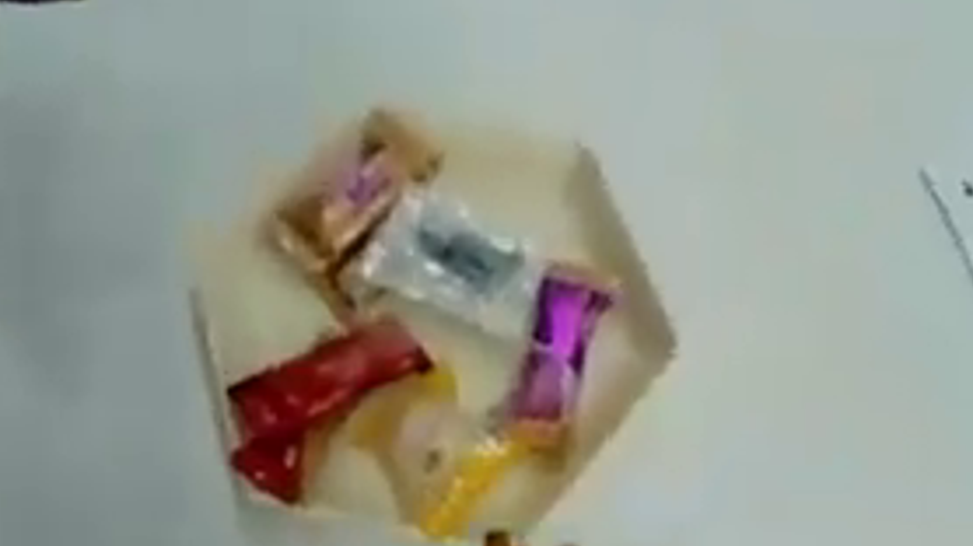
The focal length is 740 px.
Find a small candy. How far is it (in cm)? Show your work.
Pixel: (572, 302)
Opposite edges: (526, 443), (583, 274)
Apparent span = sqrt((583 - 526)^2 + (443 - 274)^2) = 178 px
Actual span ≈ 8.4 cm
Distance = focal length * actual span / apparent span = 740 * 8.4 / 178 = 34.9 cm
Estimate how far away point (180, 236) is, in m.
0.36
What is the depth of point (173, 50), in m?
0.41
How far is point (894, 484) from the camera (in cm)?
33.4
